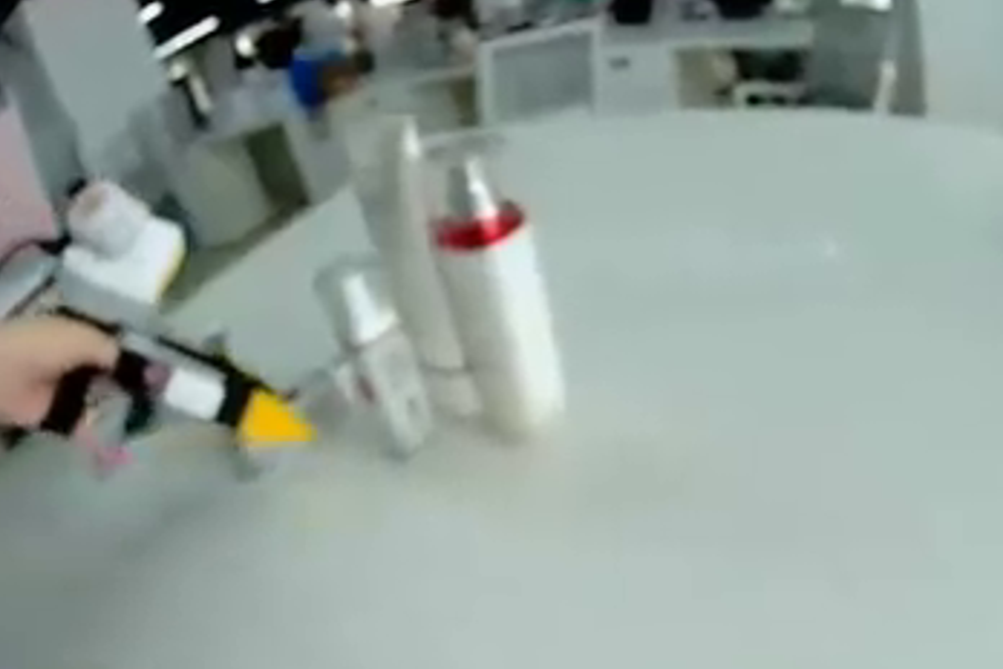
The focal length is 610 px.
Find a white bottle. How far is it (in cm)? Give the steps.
Pixel: (491, 278)
Edges: (450, 307), (543, 286)
Size in the image = sqrt((543 - 450)^2 + (307 - 286)^2) = 95 px
Real size ≈ 4.9 cm
Depth = focal length * real size / size in the image = 610 * 4.9 / 95 = 31.5 cm
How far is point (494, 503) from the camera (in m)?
0.32
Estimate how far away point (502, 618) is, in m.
0.26
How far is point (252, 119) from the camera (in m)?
3.13
